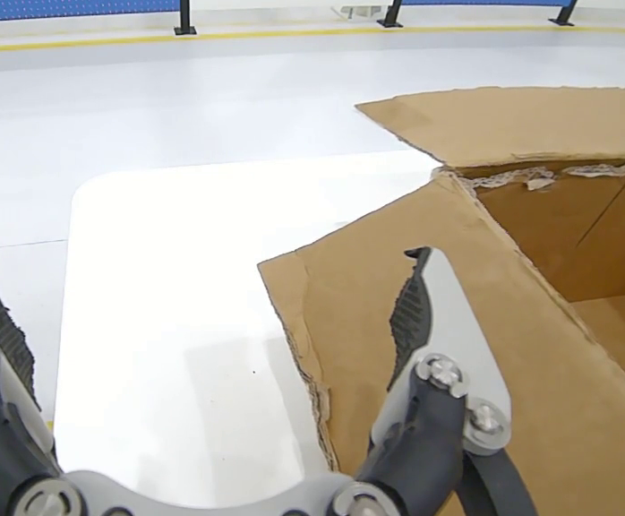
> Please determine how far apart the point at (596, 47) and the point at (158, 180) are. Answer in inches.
151 in
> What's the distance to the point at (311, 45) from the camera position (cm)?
264 cm
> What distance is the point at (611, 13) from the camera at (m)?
3.76 m
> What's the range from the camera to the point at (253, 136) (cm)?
184 cm
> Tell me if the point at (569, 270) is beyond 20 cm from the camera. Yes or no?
Yes
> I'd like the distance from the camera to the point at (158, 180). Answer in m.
0.46 m
